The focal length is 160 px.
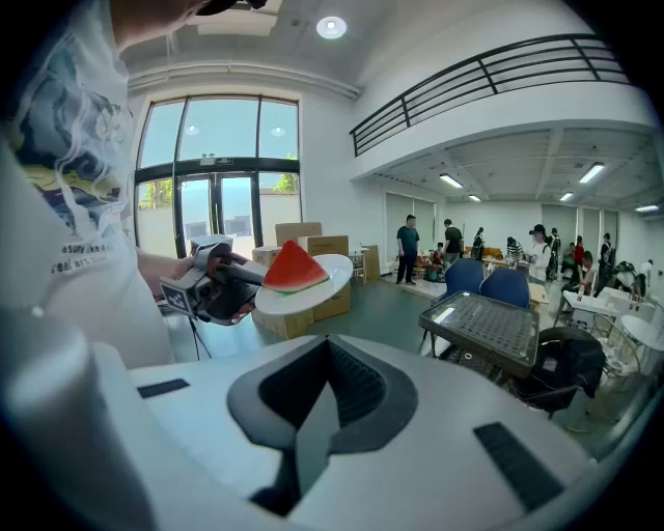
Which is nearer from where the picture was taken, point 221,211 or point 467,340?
point 467,340

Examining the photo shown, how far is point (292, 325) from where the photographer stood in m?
1.607

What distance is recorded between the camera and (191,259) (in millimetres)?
224

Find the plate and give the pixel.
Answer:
[310, 297]

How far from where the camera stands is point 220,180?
260.1 centimetres

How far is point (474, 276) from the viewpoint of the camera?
4.055 ft

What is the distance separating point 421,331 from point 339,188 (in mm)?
3381

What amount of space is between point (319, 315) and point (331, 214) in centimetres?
244.4

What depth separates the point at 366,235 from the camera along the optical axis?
13.706ft

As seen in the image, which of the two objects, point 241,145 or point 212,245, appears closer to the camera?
point 212,245

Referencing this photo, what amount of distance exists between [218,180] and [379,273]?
14.841 feet

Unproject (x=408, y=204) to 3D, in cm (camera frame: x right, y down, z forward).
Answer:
(267.9, -193.8, 491.9)

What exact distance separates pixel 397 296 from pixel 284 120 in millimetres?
4649

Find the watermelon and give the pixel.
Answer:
[296,267]

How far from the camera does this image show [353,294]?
2948 mm

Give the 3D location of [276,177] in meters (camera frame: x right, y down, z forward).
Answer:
(-1.203, -1.841, 3.133)

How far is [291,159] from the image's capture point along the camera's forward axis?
10.318 ft

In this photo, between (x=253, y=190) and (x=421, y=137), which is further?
(x=253, y=190)

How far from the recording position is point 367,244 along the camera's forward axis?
13.869 ft
